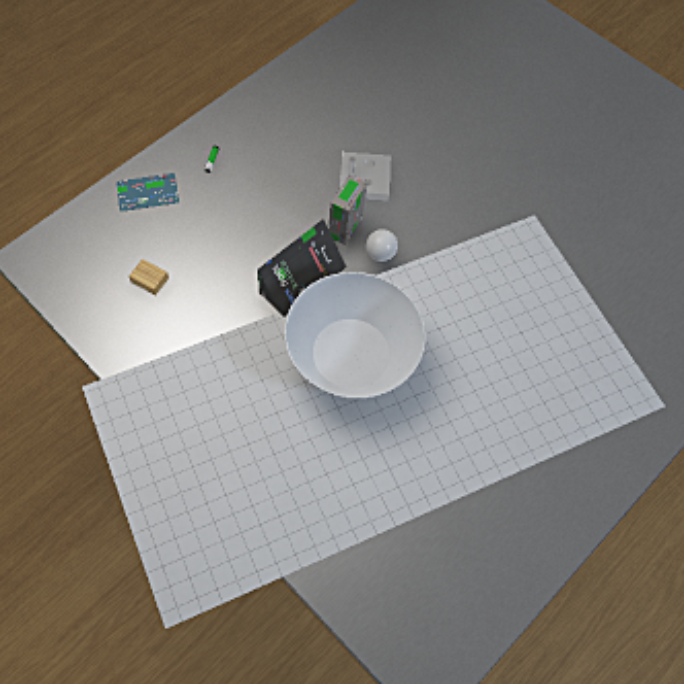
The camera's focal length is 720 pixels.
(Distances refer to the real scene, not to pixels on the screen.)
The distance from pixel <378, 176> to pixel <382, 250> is 142 millimeters.
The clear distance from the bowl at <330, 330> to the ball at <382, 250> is 64 millimeters.
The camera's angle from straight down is 26°.
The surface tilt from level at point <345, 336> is 0°.
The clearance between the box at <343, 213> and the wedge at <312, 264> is 15 millimeters.
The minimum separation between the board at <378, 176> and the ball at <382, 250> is 71 millimeters.
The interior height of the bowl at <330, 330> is 59 millimeters.
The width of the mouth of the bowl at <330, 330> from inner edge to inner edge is 170 millimeters.
